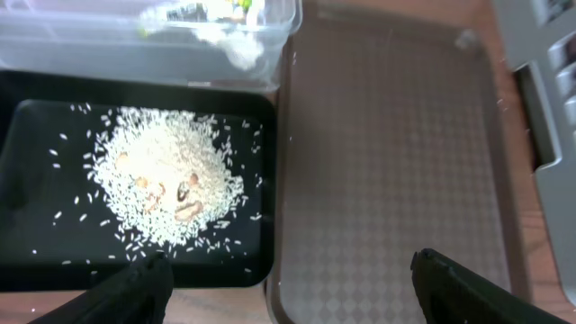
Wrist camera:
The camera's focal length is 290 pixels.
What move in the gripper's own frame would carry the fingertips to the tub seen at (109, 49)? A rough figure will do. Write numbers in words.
Left: seventeen centimetres, up: five centimetres and forward: twenty-one centimetres

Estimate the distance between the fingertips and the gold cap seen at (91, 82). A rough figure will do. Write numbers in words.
No gold cap in view

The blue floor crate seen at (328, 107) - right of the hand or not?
Not in frame

